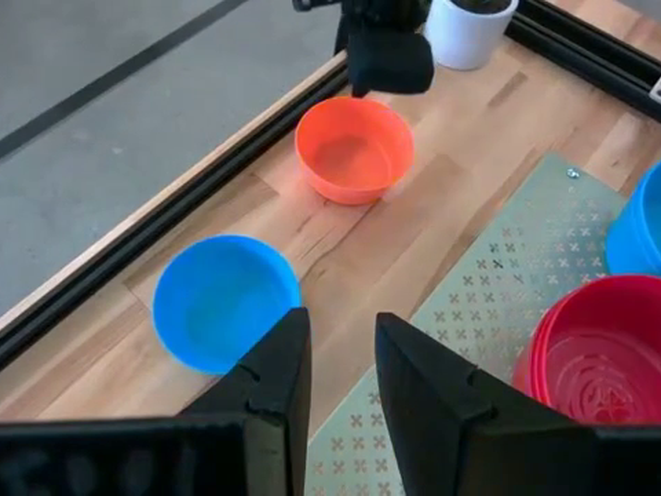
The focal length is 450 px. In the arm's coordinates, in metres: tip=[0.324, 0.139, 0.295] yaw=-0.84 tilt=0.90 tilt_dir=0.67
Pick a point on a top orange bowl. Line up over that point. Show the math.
Top orange bowl: at (354, 143)
Spot straight below the gripper: (293, 463)
Gap right in the picture ≈ 0.059 m
Gap up in the picture ≈ 0.319 m
Picture right, in the arm's axes = (cos(yaw), sin(yaw)) = (cos(-0.84), sin(-0.84)) = (0.667, -0.745)
Picture up, in the arm's axes = (-sin(yaw), cos(yaw)) = (0.745, 0.667)
Move = gap right × picture right + gap up × picture up = 0.059 × (0.667, -0.745) + 0.319 × (0.745, 0.667) = (0.277, 0.169) m
Target = tip + move = (0.324, 0.139) + (0.277, 0.169) = (0.601, 0.308) m
Distance to move = √(0.277² + 0.169²) = 0.324 m
Already lined up (within 0.02 m)? 0.324 ≥ 0.02, so no
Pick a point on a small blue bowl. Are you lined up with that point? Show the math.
Small blue bowl: at (226, 294)
Spot straight below the gripper: (293, 463)
Gap right in the picture ≈ -0.065 m
Gap up in the picture ≈ 0.140 m
Picture right, in the arm's axes = (cos(yaw), sin(yaw)) = (cos(-0.84), sin(-0.84)) = (0.667, -0.745)
Picture up, in the arm's axes = (-sin(yaw), cos(yaw)) = (0.745, 0.667)
Move = gap right × picture right + gap up × picture up = -0.065 × (0.667, -0.745) + 0.140 × (0.745, 0.667) = (0.061, 0.142) m
Target = tip + move = (0.324, 0.139) + (0.061, 0.142) = (0.385, 0.281) m
Distance to move = √(0.061² + 0.142²) = 0.155 m
Lined up (within 0.02 m)? 0.155 ≥ 0.02, so no
